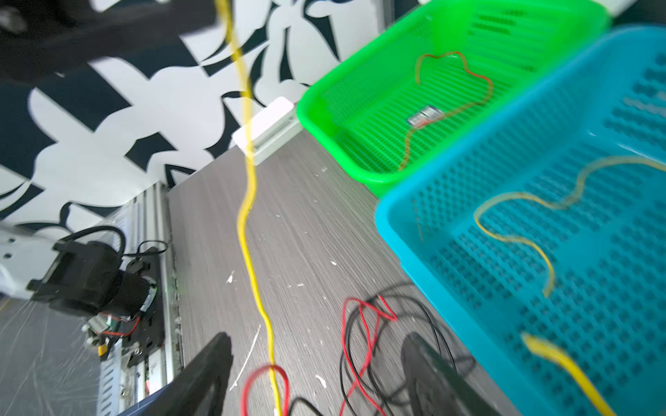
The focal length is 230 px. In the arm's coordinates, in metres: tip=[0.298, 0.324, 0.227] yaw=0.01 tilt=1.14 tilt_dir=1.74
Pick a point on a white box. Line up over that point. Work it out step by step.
White box: pixel (265, 126)
Spot straight below the gripper: (383, 378)
Error right in the picture ≈ -0.170 m
Error up in the picture ≈ 0.395 m
Picture right, in the arm's axes = (cos(yaw), sin(yaw)) = (cos(0.01), sin(0.01)) = (1.000, 0.010)
Picture up, in the arm's axes = (-sin(yaw), cos(yaw)) = (-0.010, 1.000)
Move = error right * picture right + error up * picture up = -0.170 * (1.000, 0.010) + 0.395 * (-0.010, 1.000) = (-0.174, 0.393) m
Target = tip + move = (0.298, 0.324) + (-0.174, 0.393) = (0.124, 0.717) m
Distance to move = sqrt((-0.174)^2 + 0.393^2) = 0.430 m
Lined up before the move (within 0.02 m)? 0.430 >= 0.02, so no
